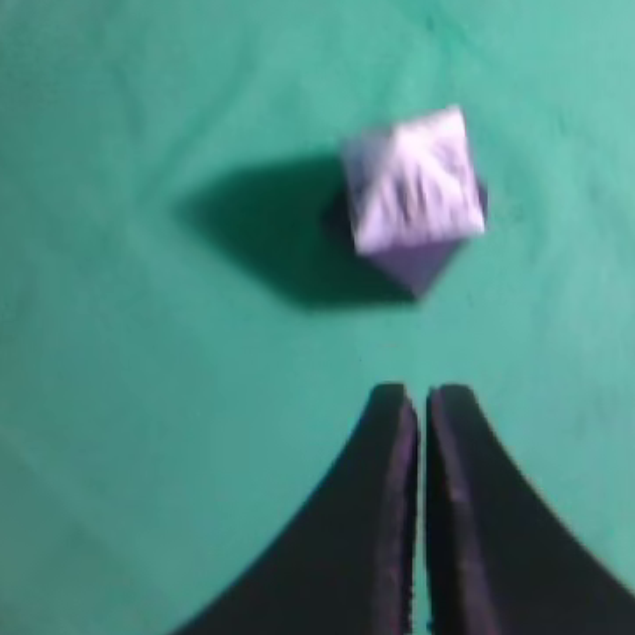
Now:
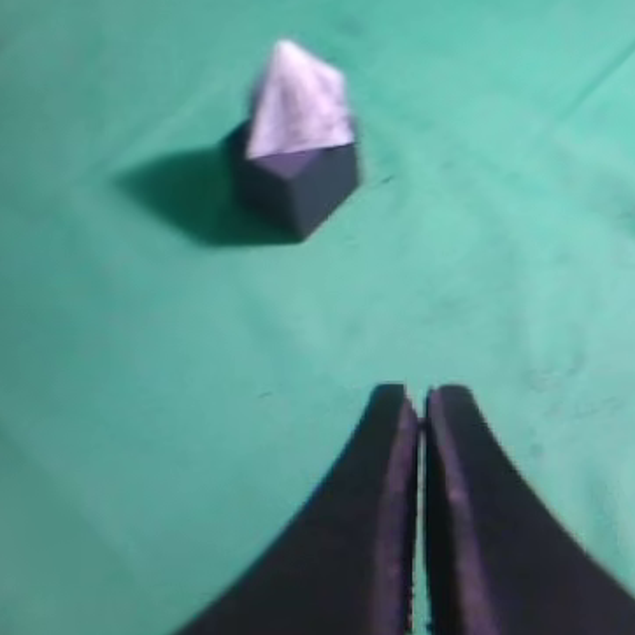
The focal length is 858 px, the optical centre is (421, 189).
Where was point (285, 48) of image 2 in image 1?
[399, 132]
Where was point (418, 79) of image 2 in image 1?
[547, 59]
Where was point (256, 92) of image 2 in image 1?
[364, 173]
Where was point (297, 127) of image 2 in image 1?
[419, 224]
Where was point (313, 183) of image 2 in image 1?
[435, 272]
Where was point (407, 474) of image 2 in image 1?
on the gripper
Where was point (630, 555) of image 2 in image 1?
out of view
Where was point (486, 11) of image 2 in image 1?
out of view
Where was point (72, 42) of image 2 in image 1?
out of view
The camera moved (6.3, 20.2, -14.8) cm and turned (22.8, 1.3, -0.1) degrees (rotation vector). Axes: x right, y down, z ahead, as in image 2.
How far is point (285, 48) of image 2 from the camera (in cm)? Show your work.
Match in image 1: (399, 132)
Lens distortion: small
Without the rotation = (399, 132) rotated by (-22.8, -1.3, 0.1) degrees = (377, 484)
Parallax in y = 484 − 48 = 436 px
Pixels from centre = 484 − 189 = 295 px
Depth = (focal length × move down − pixels from centre × move ahead) ÷ parallax = (858 × 20.2 − 295 × (-14.8)) ÷ 436 = (17331.6 − (-4366)) ÷ 436 = 21697.6 ÷ 436 = 49.8 cm
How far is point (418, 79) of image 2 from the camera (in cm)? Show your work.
Match in image 1: (547, 59)
Lens distortion: small
Without the rotation = (547, 59) rotated by (-22.8, -1.3, 0.1) degrees = (529, 406)
Parallax in y = 406 − 79 = 327 px
Pixels from centre = 406 − 189 = 217 px
Depth = (focal length × move down − pixels from centre × move ahead) ÷ parallax = (858 × 20.2 − 217 × (-14.8)) ÷ 327 = (17331.6 − (-3211.6)) ÷ 327 = 20543.2 ÷ 327 = 62.8 cm
